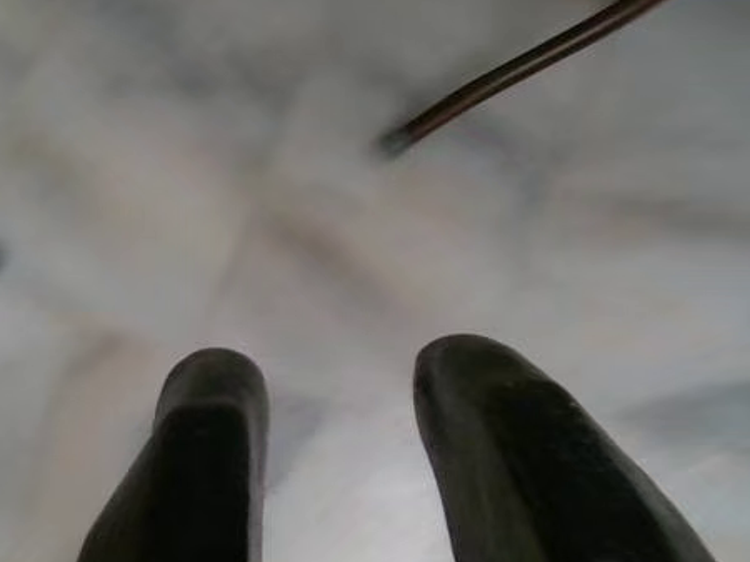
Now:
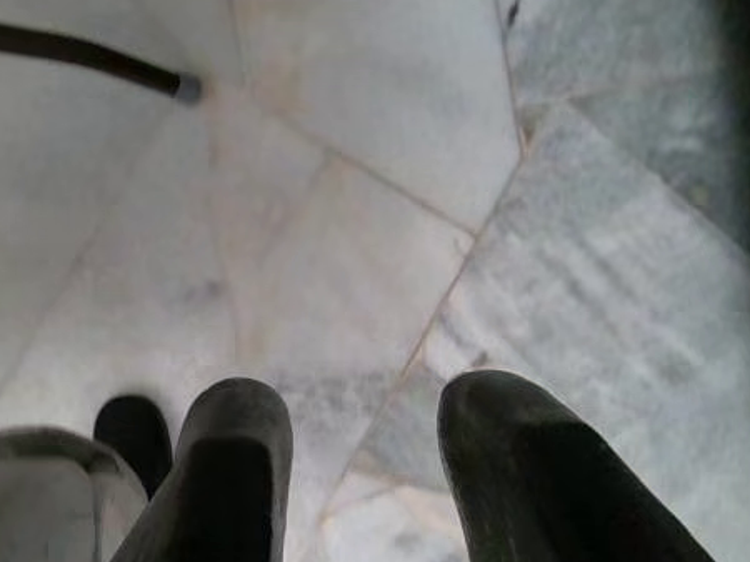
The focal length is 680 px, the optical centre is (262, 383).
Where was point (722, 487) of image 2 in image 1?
out of view
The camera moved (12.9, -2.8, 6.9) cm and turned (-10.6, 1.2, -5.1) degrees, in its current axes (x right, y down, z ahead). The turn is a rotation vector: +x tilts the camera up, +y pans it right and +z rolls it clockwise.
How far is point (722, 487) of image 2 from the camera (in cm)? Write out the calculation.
Match in image 1: out of view, so can't triangulate
Depth ≈ 68.2 cm
